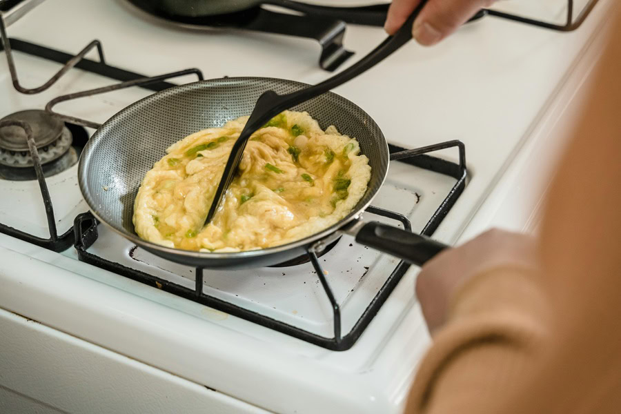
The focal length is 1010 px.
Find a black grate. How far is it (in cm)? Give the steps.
Location: (372, 309)
Edges: (82, 259), (460, 193)
Span in the image = sqrt((460 - 82)^2 + (259 - 193)^2) = 384 px
Actual span ≈ 31.0 cm
Depth = focal length * actual span / span in the image = 1010 * 31.0 / 384 = 81.5 cm
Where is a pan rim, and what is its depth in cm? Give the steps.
Location: (219, 256)
Edges: (78, 170), (373, 198)
Span in the image = sqrt((373 - 78)^2 + (198 - 170)^2) = 296 px
Actual span ≈ 22.2 cm
Depth = focal length * actual span / span in the image = 1010 * 22.2 / 296 = 75.8 cm
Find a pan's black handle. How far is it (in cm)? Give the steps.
Location: (399, 242)
Edges: (357, 232), (439, 252)
Span in the image = sqrt((439 - 357)^2 + (252 - 232)^2) = 84 px
Actual span ≈ 6.1 cm
Depth = focal length * actual span / span in the image = 1010 * 6.1 / 84 = 73.3 cm
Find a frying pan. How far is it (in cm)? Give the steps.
Location: (216, 107)
Edges: (89, 143), (442, 245)
Span in the image = sqrt((442 - 89)^2 + (245 - 143)^2) = 367 px
Actual span ≈ 32.7 cm
Depth = focal length * actual span / span in the image = 1010 * 32.7 / 367 = 90.0 cm
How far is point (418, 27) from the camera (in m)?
0.823
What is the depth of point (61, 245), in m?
0.844
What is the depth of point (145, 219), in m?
0.838
